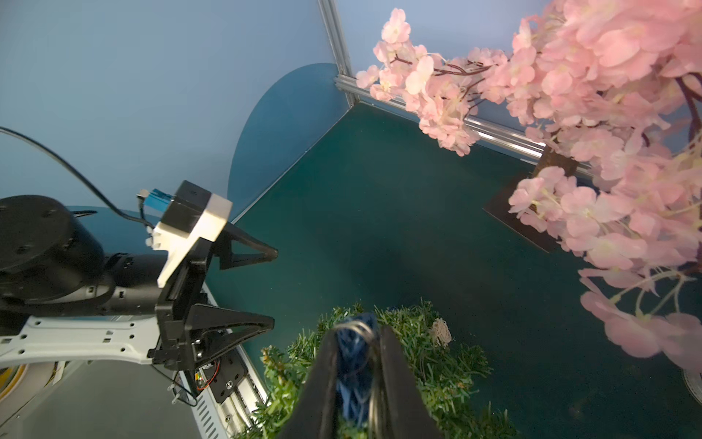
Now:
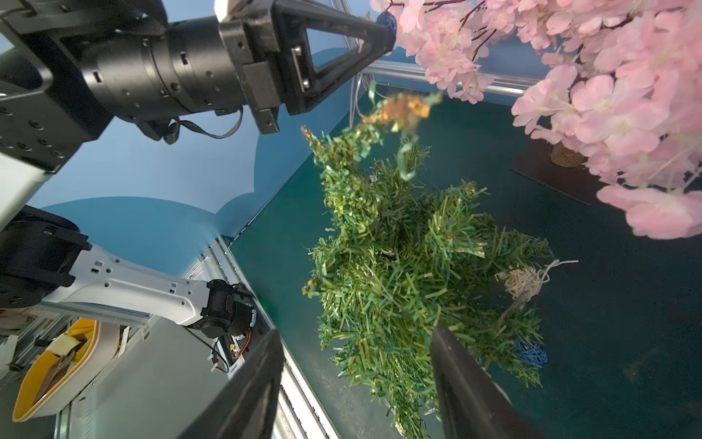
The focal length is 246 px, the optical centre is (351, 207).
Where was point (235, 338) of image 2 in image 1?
[201, 367]
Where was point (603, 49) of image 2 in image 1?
[578, 141]
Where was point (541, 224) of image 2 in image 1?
[508, 267]
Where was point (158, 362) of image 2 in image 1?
[105, 391]
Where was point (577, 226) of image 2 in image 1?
[538, 273]
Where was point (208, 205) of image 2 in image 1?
hidden
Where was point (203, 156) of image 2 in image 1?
[173, 164]
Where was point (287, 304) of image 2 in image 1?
hidden
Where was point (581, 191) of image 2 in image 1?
[543, 240]
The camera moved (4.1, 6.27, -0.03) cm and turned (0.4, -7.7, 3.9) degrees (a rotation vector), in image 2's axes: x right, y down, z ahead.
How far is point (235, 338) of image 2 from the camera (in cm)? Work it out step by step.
In image 1: (201, 367)
Lens distortion: small, but non-square pixels can throw off triangulation
Depth by eye ≈ 56.9 cm
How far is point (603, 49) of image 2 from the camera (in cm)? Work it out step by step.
In image 1: (578, 141)
Lens distortion: small, but non-square pixels can throw off triangulation
Depth by eye ≈ 25.9 cm
